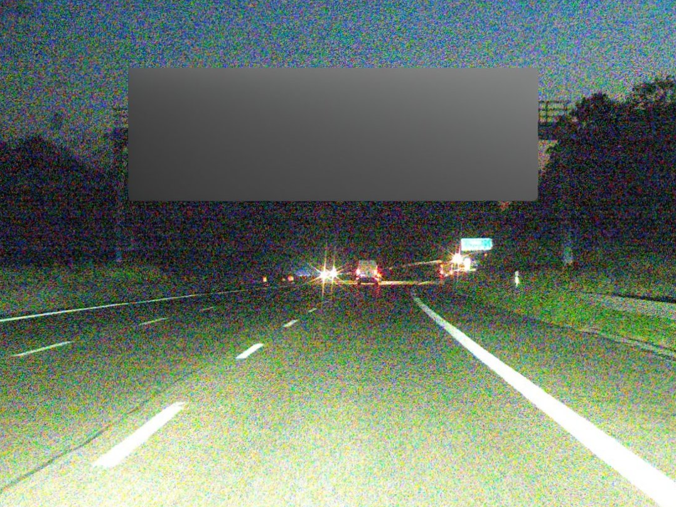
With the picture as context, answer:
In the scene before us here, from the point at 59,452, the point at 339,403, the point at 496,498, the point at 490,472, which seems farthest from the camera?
the point at 339,403

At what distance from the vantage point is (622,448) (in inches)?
697

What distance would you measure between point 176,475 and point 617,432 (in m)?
5.54

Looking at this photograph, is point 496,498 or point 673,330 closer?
point 496,498

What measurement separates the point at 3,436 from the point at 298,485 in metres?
4.45

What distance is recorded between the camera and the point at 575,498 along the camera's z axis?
1402 cm

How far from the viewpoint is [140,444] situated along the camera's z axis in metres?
17.7

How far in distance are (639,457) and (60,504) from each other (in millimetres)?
5545

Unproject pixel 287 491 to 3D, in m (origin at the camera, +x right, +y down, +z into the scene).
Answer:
(-0.34, 1.58, 14.37)

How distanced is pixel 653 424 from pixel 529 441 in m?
2.38

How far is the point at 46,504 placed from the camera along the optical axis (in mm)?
13450

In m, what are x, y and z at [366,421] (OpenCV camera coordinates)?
(0.27, 1.59, 20.50)

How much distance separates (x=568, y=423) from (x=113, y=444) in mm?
4808

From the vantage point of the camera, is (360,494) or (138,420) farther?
(138,420)

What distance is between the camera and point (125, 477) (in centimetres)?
1512

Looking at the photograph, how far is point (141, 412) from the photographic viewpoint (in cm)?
2140

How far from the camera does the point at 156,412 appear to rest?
70.1 feet

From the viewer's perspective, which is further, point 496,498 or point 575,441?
point 575,441

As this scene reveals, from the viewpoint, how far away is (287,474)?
15.4 metres

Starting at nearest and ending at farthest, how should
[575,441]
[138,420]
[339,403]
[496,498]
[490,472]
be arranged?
[496,498] → [490,472] → [575,441] → [138,420] → [339,403]

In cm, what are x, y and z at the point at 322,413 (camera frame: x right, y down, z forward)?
(-15, 159, 2159)

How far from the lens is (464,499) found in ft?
45.7

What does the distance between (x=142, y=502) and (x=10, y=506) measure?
834 millimetres
